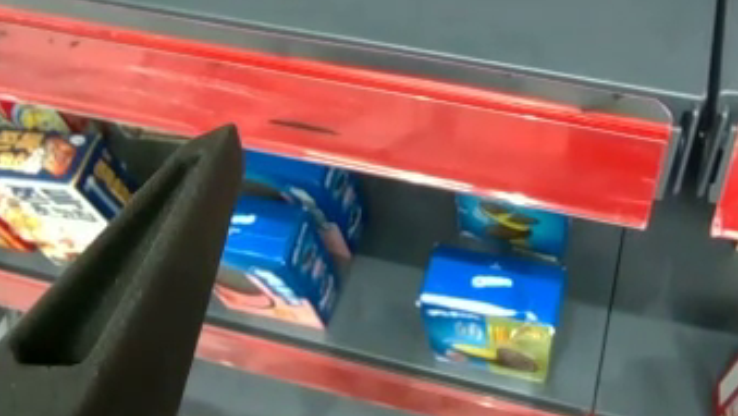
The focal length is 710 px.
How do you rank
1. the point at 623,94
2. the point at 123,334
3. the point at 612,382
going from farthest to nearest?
the point at 612,382 > the point at 623,94 > the point at 123,334

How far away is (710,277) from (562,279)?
20.3cm

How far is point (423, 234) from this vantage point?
683 millimetres

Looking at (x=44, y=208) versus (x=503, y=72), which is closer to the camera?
(x=503, y=72)

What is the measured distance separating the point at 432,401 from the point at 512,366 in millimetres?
98

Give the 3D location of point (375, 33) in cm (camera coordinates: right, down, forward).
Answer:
(0.3, -6.2, 25.3)

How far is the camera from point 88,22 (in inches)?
11.15

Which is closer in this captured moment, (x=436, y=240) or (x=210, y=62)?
(x=210, y=62)

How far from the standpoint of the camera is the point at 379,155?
0.263 meters

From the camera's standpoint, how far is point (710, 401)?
1.851ft

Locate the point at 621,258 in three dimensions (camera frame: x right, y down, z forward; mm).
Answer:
(237, 47, 641)

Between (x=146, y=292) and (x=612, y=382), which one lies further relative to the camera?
(x=612, y=382)

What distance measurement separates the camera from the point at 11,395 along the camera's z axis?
3.12 inches

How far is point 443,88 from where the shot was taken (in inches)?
9.39

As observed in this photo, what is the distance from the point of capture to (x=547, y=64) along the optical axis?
0.761ft

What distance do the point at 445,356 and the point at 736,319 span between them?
0.852 ft

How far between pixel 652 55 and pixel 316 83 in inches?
4.58

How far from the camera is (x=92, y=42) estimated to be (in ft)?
0.920

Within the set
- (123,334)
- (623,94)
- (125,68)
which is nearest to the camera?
(123,334)

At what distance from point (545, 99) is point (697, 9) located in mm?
65

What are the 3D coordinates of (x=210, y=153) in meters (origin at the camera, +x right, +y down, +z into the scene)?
(-0.024, -0.009, 0.114)

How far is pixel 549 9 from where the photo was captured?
0.799 ft

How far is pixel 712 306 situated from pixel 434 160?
0.461 metres
